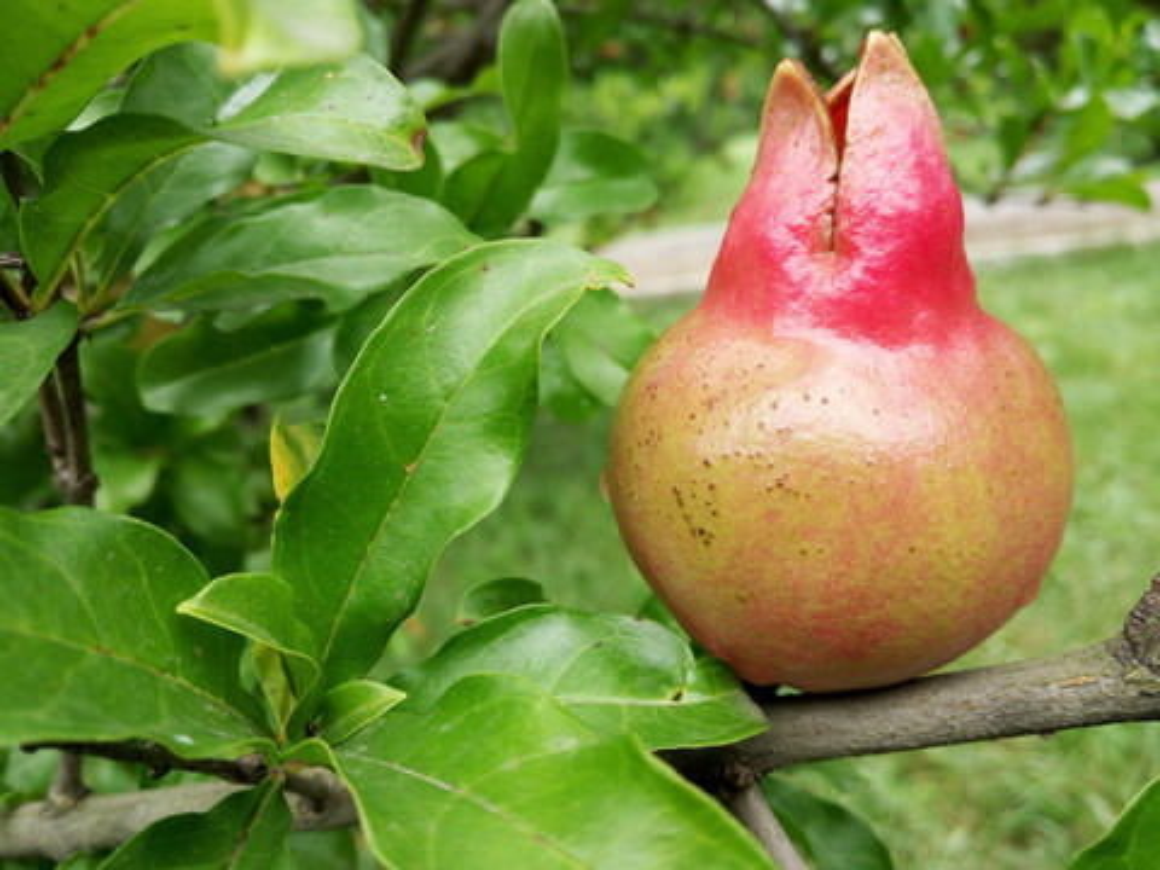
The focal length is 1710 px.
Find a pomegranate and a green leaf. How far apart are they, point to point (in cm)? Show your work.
Pomegranate: pixel (842, 409), depth ≈ 18.3 cm
Green leaf: pixel (424, 438), depth ≈ 19.3 cm
Offset in the image plane ≈ 4.6 cm
Depth offset = 19.3 − 18.3 = 1.0 cm
Distance = √(offset in the image plane² + depth offset²) = √(4.6² + 1.0²) = 4.7 cm
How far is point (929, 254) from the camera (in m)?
0.190
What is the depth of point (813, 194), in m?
0.192
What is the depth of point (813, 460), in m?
0.182
